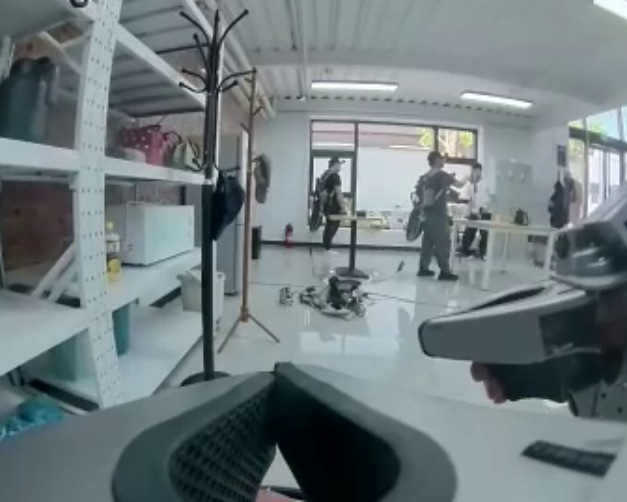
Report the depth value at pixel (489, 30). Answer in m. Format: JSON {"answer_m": 2.41}
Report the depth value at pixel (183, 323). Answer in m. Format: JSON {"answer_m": 1.52}
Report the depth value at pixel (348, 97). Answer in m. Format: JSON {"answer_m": 4.89}
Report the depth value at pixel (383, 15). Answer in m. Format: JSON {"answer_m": 2.38}
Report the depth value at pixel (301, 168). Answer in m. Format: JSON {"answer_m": 4.97}
